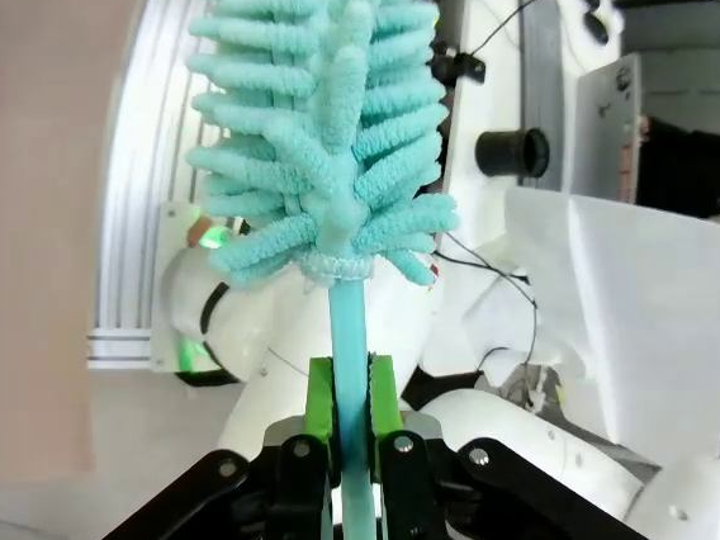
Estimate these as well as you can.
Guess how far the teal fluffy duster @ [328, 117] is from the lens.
4 inches
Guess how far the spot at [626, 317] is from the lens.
22 inches
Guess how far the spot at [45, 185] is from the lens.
15 inches
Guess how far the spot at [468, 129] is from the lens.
29 inches
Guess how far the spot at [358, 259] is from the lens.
4 inches
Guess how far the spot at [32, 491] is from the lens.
43 inches
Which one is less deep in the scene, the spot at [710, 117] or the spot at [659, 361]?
the spot at [659, 361]
